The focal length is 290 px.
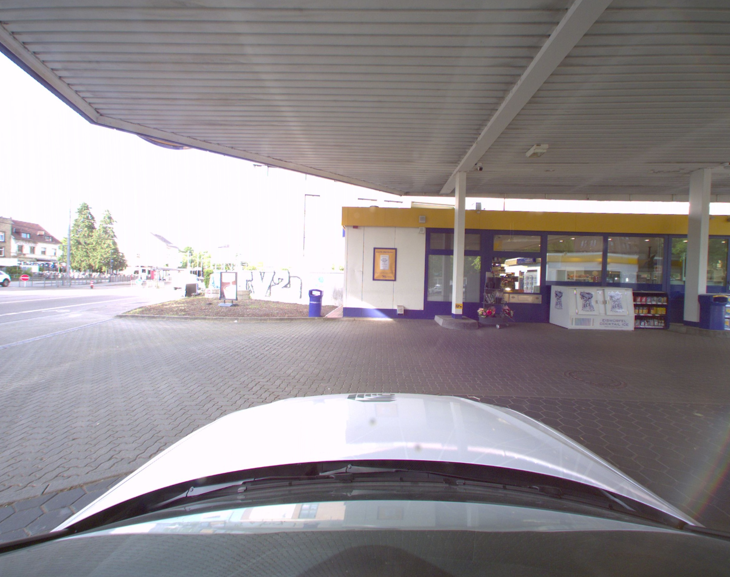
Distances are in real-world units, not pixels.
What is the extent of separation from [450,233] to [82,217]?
277 ft

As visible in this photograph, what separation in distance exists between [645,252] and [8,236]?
101258mm

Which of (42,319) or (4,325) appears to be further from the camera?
(42,319)

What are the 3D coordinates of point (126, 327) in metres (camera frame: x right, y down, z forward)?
(-7.59, 1.22, 9.33)

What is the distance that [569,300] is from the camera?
8.27 metres

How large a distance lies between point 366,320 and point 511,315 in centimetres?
420

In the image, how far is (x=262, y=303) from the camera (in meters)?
15.3

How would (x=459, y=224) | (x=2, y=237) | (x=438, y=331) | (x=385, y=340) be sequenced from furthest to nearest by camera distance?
1. (x=2, y=237)
2. (x=459, y=224)
3. (x=438, y=331)
4. (x=385, y=340)

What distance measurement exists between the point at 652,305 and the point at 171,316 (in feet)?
52.1

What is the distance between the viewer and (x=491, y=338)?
694 cm

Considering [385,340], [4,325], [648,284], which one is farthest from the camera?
[4,325]

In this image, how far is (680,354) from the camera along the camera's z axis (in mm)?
5939

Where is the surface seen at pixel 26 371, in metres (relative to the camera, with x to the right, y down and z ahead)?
(-5.76, 1.39, 5.01)

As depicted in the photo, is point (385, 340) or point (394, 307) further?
point (394, 307)

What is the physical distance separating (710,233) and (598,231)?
3.39 meters

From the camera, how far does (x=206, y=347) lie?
20.8 feet

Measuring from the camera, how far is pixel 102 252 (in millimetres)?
63373

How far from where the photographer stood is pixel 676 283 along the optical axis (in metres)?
9.15

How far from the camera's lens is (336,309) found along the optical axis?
12.0 metres

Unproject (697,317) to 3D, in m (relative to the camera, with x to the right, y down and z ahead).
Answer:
(9.39, 0.80, 8.12)

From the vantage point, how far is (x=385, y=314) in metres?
9.41

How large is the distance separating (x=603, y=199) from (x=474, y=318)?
6797mm

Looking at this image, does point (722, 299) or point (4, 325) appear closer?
point (722, 299)
